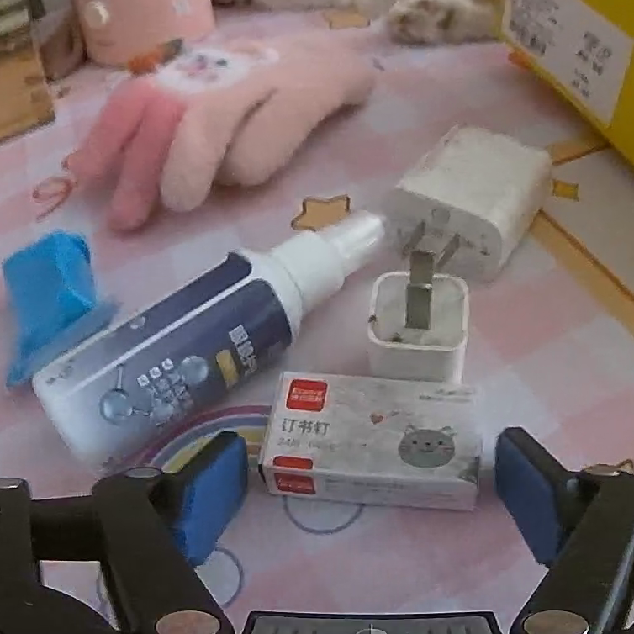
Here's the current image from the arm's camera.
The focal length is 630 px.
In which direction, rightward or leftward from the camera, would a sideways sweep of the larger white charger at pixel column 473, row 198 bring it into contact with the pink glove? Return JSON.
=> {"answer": "leftward"}
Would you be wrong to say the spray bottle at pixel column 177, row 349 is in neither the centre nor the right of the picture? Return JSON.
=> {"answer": "no"}
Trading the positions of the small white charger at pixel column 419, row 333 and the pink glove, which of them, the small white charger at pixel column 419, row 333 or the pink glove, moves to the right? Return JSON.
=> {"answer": "the pink glove"}
